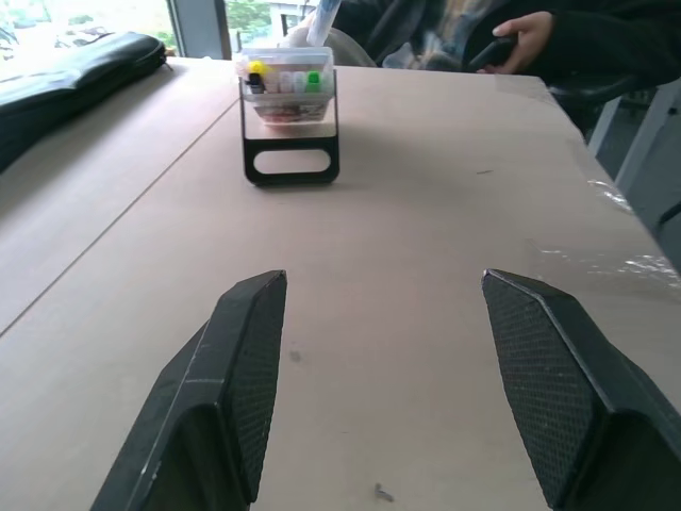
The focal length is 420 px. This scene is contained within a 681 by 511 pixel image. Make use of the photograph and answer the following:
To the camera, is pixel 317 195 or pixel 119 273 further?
pixel 317 195

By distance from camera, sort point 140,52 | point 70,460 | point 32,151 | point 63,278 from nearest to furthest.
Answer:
1. point 70,460
2. point 63,278
3. point 32,151
4. point 140,52

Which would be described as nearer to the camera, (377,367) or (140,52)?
(377,367)

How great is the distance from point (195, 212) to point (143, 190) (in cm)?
6.0

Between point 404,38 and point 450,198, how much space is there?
638 millimetres

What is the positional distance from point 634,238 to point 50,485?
350 mm

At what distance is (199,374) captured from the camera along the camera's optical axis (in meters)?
0.064

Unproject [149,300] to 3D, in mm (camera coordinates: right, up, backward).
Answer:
(-108, -25, -237)

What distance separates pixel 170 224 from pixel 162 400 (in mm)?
257

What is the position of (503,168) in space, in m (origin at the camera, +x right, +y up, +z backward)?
(0.140, 0.076, -0.359)

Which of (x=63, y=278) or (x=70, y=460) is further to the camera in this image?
(x=63, y=278)

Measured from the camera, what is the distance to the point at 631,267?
0.855 ft

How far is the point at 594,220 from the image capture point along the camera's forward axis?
0.984 ft

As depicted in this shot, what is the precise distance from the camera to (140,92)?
20.12 inches

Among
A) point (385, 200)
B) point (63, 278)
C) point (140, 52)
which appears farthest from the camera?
point (140, 52)

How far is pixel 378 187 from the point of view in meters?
0.332

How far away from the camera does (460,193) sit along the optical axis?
32.6 cm

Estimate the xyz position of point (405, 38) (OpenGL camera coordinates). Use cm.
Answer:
(13.0, 43.2, -82.5)

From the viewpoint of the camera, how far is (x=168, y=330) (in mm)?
219

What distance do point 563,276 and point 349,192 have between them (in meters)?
0.161

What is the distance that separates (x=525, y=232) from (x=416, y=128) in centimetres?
18.5

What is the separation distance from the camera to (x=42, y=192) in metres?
0.332

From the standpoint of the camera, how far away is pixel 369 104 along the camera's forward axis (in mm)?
474
